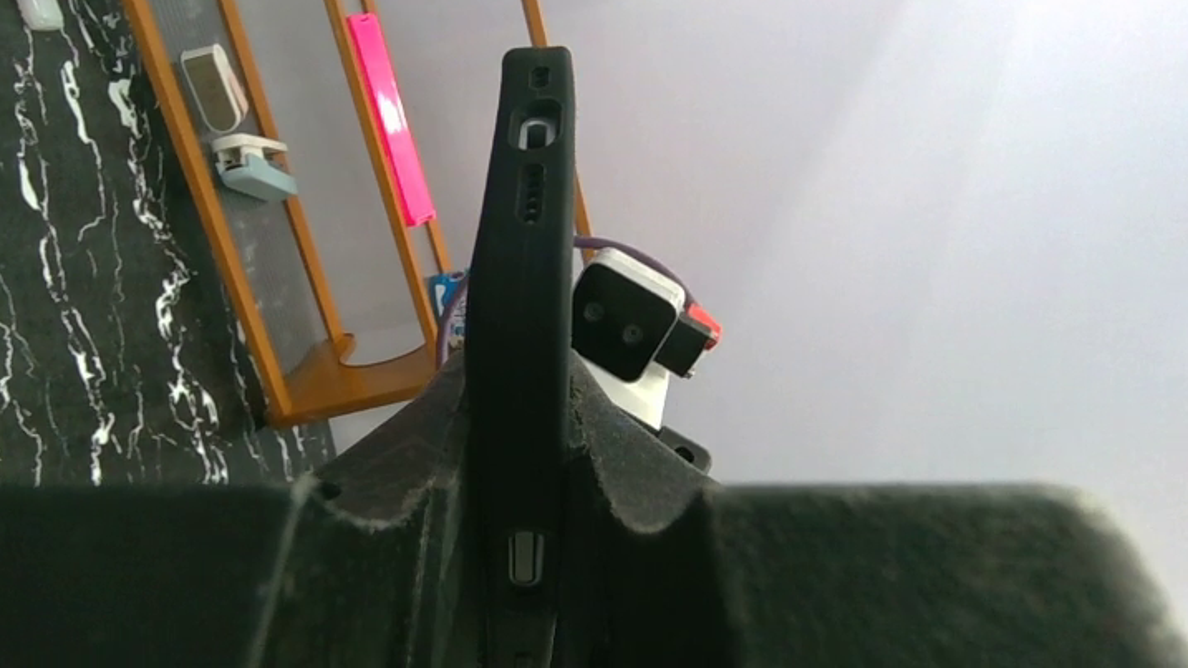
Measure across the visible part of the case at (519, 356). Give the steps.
True size ~ 1.4 cm
Edge pixels: (466, 356), (568, 357)
Apparent size = sqrt((568 - 466)**2 + (357 - 356)**2) = 102 px
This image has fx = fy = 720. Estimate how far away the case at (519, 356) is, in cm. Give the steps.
Depth = focal length * true size / apparent size = 720 * 1.4 / 102 = 9.9 cm
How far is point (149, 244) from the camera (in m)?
0.480
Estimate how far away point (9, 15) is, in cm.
39.5
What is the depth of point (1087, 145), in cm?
71.6
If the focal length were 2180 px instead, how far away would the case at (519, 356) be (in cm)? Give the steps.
Depth = focal length * true size / apparent size = 2180 * 1.4 / 102 = 29.9 cm
